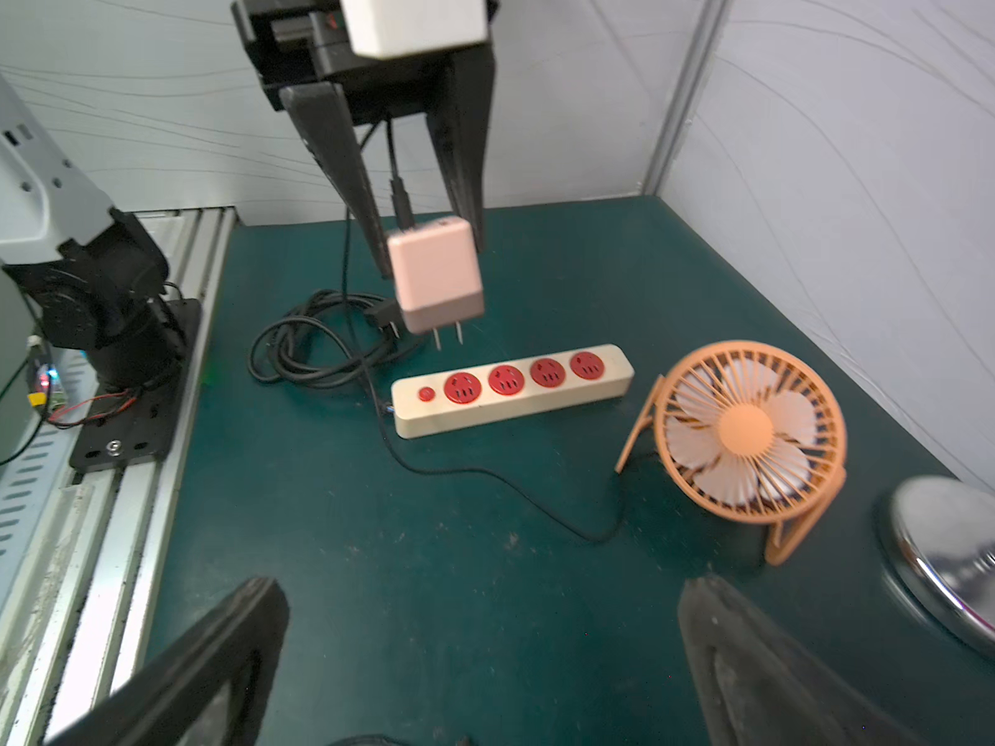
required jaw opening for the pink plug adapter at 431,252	39 mm
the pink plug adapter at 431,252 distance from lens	189 mm
